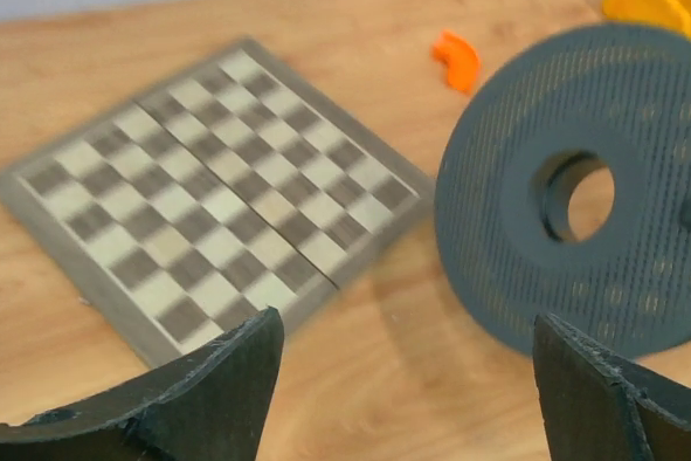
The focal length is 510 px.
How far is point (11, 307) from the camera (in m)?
0.40
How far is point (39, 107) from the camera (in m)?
0.49
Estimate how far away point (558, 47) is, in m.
0.29
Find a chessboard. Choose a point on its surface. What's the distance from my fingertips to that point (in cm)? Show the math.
Where the fingertips would meet: at (405, 322), depth: about 14.9 cm
Chessboard: at (223, 199), depth: about 44.3 cm
Ahead = object depth - fingertip depth = 44.3 - 14.9 = 29.4 cm
Right of the fingertips: about -16.2 cm
Down from the fingertips: about -7.3 cm
Straight-line distance = sqrt(ahead^2 + right^2 + down^2) = sqrt(29.4^2 + (-16.2)^2 + (-7.3)^2) = 34.4 cm
